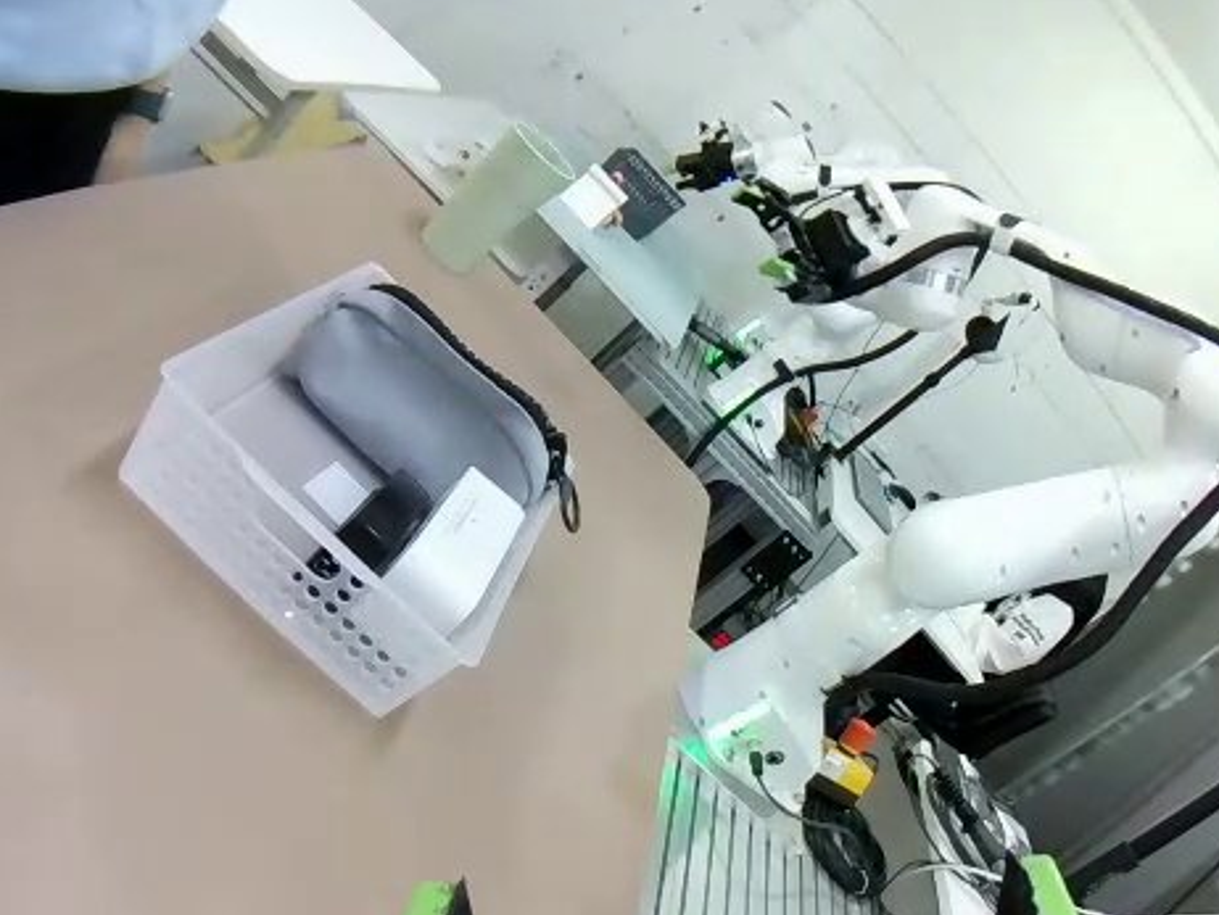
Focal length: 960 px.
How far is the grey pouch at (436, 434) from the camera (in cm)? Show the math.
Actual size ≈ 8.8 cm
Edges: (405, 470), (492, 371)
Size in pixels = √((492 − 405)² + (470 − 371)²) = 132 px
Distance from the camera = focal length × actual size / size in pixels = 960 × 8.8 / 132 = 64.0 cm
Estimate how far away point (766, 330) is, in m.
2.186
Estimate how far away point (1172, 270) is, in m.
2.934
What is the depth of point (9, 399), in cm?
40.0
